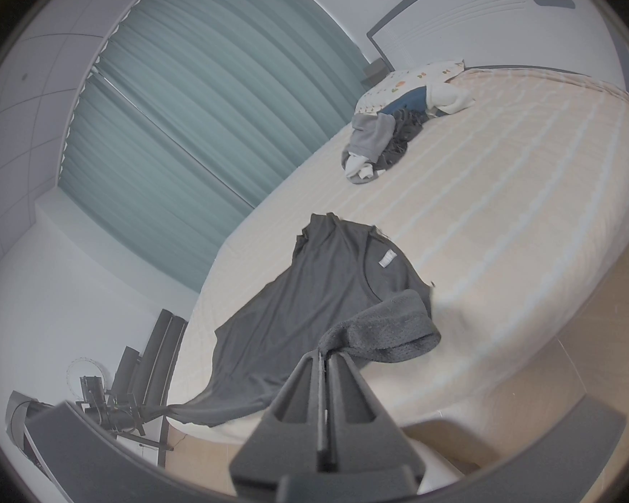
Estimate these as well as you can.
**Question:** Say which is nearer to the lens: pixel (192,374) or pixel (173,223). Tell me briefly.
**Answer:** pixel (192,374)

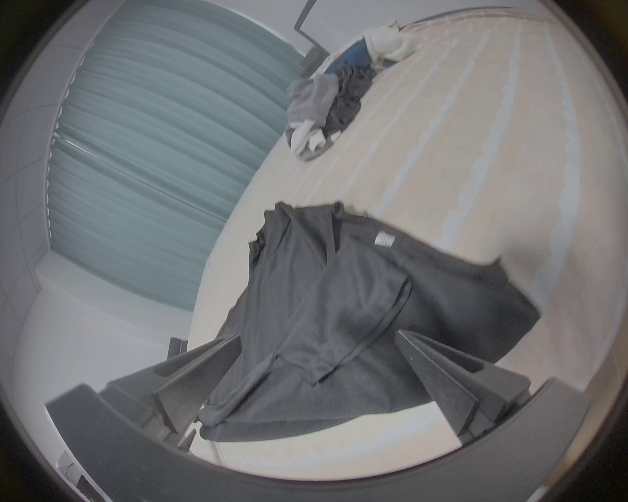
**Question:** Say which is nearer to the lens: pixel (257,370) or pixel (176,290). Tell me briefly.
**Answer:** pixel (257,370)

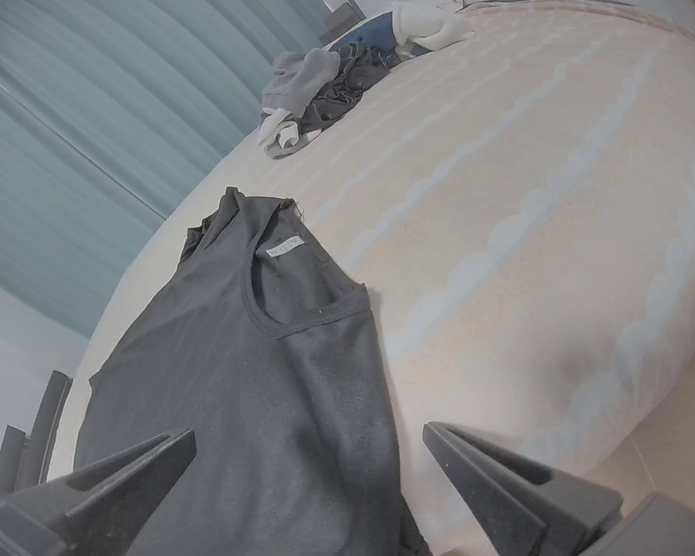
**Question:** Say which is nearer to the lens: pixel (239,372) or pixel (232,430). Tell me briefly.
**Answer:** pixel (232,430)

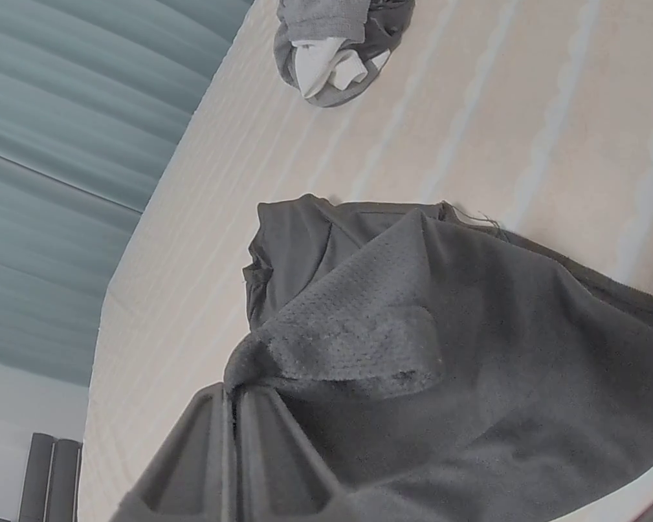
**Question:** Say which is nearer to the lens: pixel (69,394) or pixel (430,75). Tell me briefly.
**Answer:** pixel (430,75)

